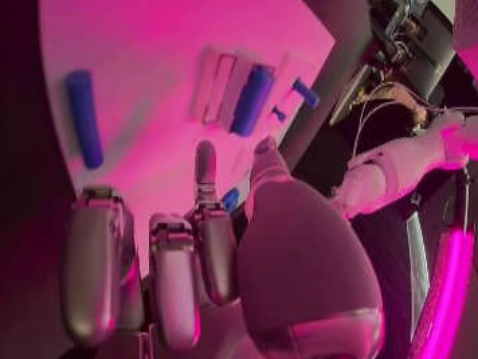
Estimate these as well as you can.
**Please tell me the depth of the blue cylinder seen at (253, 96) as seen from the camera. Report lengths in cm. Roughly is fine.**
Roughly 16 cm from the viewpoint.

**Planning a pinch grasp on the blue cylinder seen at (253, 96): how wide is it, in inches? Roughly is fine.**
The blue cylinder seen at (253, 96): about 1 in.

